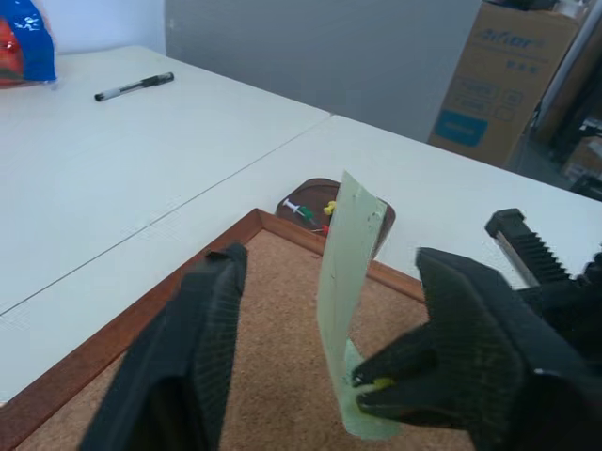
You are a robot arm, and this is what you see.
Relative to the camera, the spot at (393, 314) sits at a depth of 9 inches.
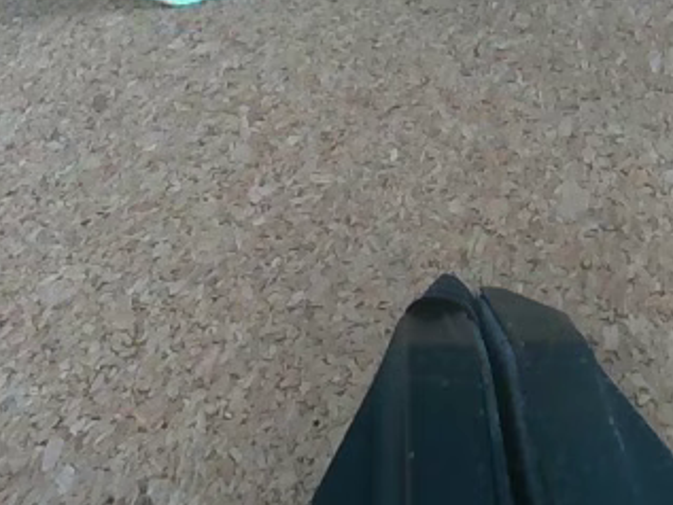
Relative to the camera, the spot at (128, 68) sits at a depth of 6 inches.
